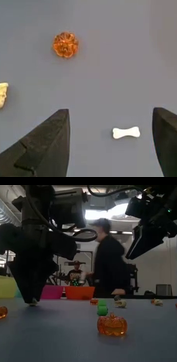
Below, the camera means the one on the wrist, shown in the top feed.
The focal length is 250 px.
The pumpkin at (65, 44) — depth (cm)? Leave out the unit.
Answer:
22.7
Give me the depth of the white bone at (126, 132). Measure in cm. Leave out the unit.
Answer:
22.4
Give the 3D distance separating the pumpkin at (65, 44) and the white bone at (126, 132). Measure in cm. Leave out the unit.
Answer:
9.6
